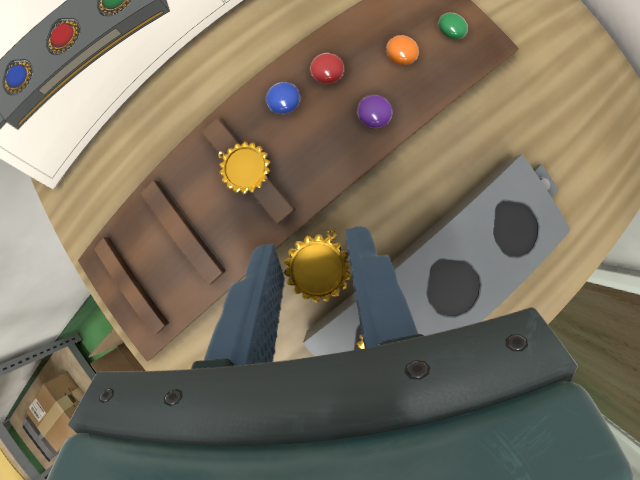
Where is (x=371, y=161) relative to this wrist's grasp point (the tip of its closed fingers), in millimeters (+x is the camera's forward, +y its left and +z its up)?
(46, -35, 55)

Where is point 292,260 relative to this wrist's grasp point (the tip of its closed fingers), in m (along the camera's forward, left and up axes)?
(0.002, 0.010, -0.003)

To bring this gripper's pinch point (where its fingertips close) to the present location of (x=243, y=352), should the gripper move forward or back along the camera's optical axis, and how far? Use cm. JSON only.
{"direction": "back", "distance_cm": 6.4}

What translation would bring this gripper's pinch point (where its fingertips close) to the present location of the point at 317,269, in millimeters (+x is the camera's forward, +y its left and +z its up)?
(3, -2, -7)

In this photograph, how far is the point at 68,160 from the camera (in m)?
0.211

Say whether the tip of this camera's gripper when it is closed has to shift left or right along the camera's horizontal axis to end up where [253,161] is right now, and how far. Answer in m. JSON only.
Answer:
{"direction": "left", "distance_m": 0.038}

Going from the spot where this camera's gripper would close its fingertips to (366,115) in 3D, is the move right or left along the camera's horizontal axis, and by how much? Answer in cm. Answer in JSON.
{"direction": "right", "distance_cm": 3.1}

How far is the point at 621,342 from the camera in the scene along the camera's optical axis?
1.658 ft

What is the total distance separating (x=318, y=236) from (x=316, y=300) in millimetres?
31

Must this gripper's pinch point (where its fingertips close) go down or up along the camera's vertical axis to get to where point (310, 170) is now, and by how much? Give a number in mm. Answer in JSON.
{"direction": "up", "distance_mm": 50}

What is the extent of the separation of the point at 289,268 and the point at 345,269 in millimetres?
27

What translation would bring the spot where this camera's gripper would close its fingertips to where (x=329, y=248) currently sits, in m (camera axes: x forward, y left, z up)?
(0.002, -0.007, 0.003)

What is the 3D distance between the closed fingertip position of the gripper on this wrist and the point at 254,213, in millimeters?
69

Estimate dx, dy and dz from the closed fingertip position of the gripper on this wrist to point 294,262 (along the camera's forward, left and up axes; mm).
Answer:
(4, 9, -4)

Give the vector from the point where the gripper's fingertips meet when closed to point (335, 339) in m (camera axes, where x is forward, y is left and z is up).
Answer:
(0.035, -0.012, -0.052)

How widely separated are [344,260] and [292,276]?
26mm

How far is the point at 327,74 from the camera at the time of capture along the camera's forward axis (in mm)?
189

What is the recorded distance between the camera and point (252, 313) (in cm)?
10.5

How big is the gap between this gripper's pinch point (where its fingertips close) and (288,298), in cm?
7.1

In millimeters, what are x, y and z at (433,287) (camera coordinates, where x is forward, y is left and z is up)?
(184, -67, -28)
